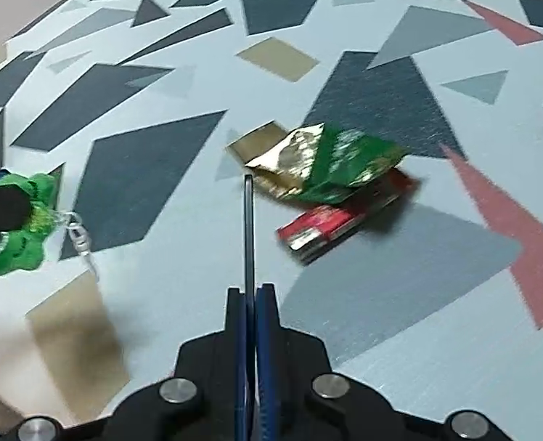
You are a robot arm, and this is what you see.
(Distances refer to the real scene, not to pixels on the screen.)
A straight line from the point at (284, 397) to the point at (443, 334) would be fourteen centimetres long.
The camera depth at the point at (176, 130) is thirty-four centimetres.
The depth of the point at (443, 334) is twenty centimetres.
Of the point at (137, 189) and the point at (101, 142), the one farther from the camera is the point at (101, 142).
